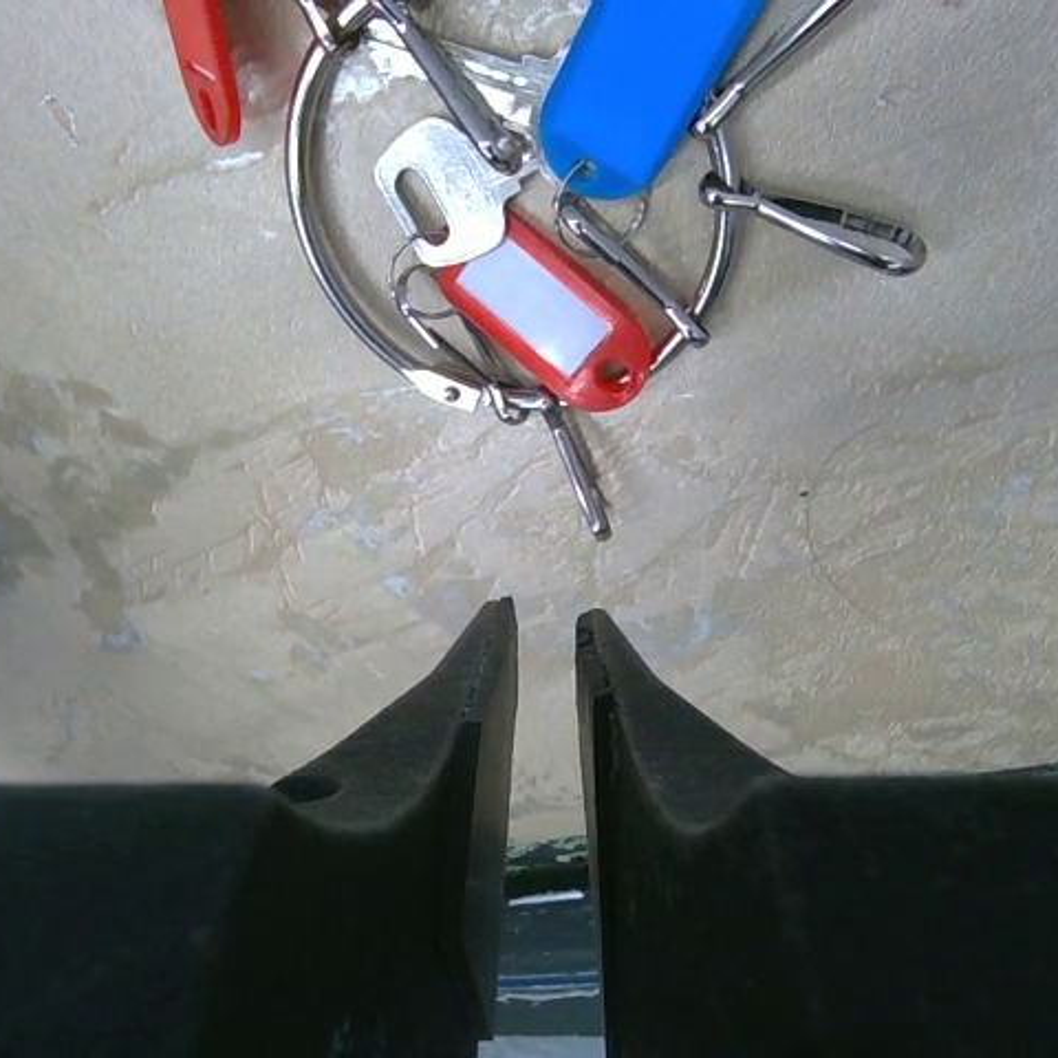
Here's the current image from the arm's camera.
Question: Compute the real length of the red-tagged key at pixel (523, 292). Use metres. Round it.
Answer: 0.04 metres

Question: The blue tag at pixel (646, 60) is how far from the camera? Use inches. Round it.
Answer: 5 inches

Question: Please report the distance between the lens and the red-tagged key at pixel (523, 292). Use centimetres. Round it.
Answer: 17 centimetres

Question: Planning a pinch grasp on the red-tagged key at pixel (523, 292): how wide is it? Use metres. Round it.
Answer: 0.02 metres

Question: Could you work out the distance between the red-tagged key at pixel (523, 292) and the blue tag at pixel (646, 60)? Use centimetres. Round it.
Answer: 5 centimetres

